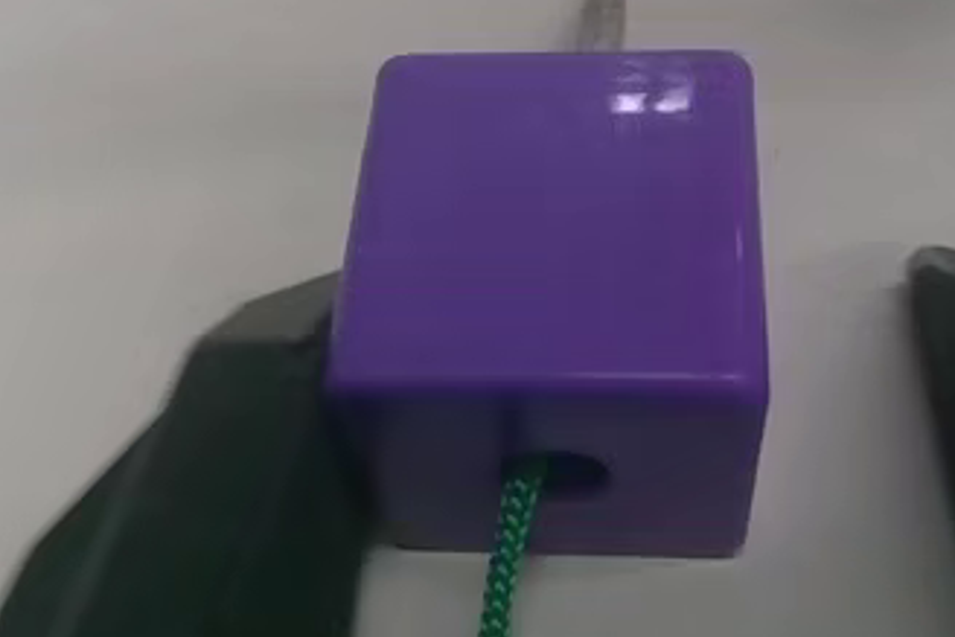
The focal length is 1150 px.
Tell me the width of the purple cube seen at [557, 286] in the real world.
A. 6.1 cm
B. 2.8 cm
B.
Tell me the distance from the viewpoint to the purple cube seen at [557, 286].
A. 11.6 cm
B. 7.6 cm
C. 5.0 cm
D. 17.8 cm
B.
